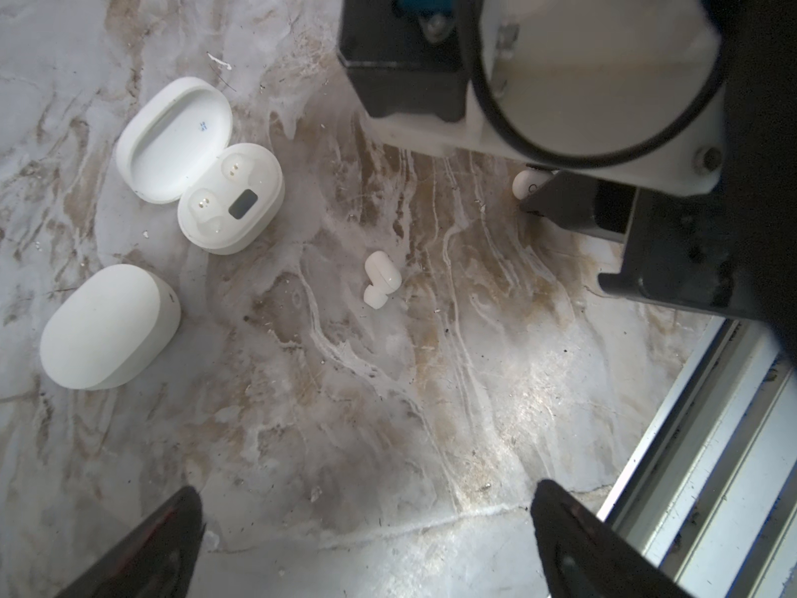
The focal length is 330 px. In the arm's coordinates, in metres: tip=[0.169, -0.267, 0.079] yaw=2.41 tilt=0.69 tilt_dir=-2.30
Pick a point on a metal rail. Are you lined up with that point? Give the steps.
Metal rail: pixel (722, 466)
Spot straight below the gripper: (362, 461)
Offset right in the picture ~ 0.178 m
Offset up in the picture ~ -0.004 m
Picture right, in the arm's axes = (cos(yaw), sin(yaw)) = (cos(2.41), sin(2.41)) = (-0.744, 0.668)
Picture up, in the arm's axes = (-sin(yaw), cos(yaw)) = (-0.668, -0.744)
Move = offset right * picture right + offset up * picture up = 0.178 * (-0.744, 0.668) + (-0.004) * (-0.668, -0.744) = (-0.130, 0.122) m
Target = tip + move = (0.169, -0.267) + (-0.130, 0.122) = (0.039, -0.145) m
Distance to move = sqrt((-0.130)**2 + 0.122**2) = 0.178 m
Lined up (within 0.02 m)? 0.178 >= 0.02, so no
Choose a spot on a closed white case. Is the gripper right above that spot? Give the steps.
Closed white case: pixel (108, 326)
Spot straight below the gripper: (362, 461)
Offset right in the picture ~ -0.115 m
Offset up in the picture ~ 0.059 m
Picture right, in the arm's axes = (cos(yaw), sin(yaw)) = (cos(2.41), sin(2.41)) = (-0.744, 0.668)
Picture up, in the arm's axes = (-sin(yaw), cos(yaw)) = (-0.668, -0.744)
Move = offset right * picture right + offset up * picture up = -0.115 * (-0.744, 0.668) + 0.059 * (-0.668, -0.744) = (0.046, -0.121) m
Target = tip + move = (0.169, -0.267) + (0.046, -0.121) = (0.215, -0.388) m
Distance to move = sqrt(0.046**2 + (-0.121)**2) = 0.129 m
Lined up (within 0.02 m)? 0.129 >= 0.02, so no
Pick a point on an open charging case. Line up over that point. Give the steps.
Open charging case: pixel (229, 199)
Spot straight below the gripper: (362, 461)
Offset right in the picture ~ -0.067 m
Offset up in the picture ~ 0.121 m
Picture right, in the arm's axes = (cos(yaw), sin(yaw)) = (cos(2.41), sin(2.41)) = (-0.744, 0.668)
Picture up, in the arm's axes = (-sin(yaw), cos(yaw)) = (-0.668, -0.744)
Move = offset right * picture right + offset up * picture up = -0.067 * (-0.744, 0.668) + 0.121 * (-0.668, -0.744) = (-0.031, -0.135) m
Target = tip + move = (0.169, -0.267) + (-0.031, -0.135) = (0.138, -0.402) m
Distance to move = sqrt((-0.031)**2 + (-0.135)**2) = 0.139 m
Lined up to begin with (within 0.02 m)? 0.139 >= 0.02, so no
